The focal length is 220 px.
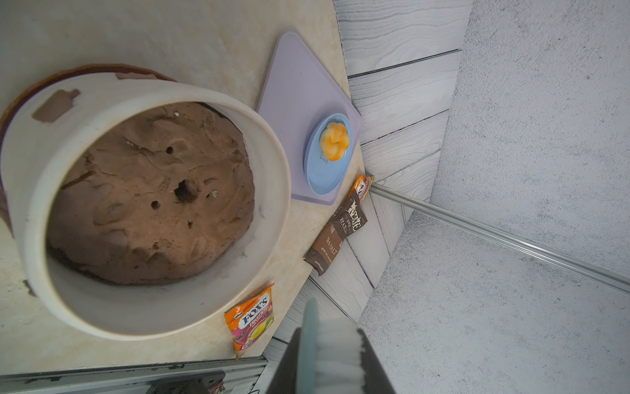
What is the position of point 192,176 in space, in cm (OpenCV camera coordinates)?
(-13.0, -2.8, 22.2)

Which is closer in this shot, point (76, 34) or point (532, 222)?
point (76, 34)

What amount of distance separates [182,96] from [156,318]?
0.619 feet

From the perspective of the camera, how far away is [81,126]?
11.4 cm

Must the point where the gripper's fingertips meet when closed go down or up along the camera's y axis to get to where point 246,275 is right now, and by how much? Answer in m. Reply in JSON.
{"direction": "down", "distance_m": 0.029}

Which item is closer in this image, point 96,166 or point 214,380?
point 96,166

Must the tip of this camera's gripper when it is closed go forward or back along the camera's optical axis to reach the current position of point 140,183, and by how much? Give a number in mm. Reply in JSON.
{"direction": "forward", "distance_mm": 92}

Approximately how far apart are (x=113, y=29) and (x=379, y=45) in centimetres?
43.3

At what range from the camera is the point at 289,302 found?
705mm

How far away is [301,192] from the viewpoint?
55.6cm

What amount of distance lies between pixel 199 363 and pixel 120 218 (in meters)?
0.448

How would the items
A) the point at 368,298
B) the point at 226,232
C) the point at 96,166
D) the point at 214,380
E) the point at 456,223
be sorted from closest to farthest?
the point at 96,166, the point at 226,232, the point at 214,380, the point at 456,223, the point at 368,298

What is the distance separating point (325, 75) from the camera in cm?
48.0

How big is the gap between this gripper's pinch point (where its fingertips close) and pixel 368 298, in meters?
0.909

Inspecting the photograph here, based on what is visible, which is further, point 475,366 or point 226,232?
point 475,366

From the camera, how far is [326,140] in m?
0.510

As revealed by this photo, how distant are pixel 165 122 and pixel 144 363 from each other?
42.4cm

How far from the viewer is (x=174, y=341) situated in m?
0.420

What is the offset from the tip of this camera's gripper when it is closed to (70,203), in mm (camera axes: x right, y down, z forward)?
(-177, -53, 60)

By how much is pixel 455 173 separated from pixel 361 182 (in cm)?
29.6

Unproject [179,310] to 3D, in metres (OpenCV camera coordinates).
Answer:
(-0.146, 0.100, 0.226)

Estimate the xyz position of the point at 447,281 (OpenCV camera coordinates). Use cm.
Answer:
(45.2, 25.1, 79.0)

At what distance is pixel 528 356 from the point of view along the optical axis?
63.8 centimetres

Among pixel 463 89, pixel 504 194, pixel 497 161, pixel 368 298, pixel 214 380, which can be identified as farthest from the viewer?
pixel 368 298

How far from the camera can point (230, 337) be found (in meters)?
0.542

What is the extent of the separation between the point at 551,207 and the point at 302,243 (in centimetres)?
69.6

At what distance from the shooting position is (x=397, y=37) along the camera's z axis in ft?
1.433
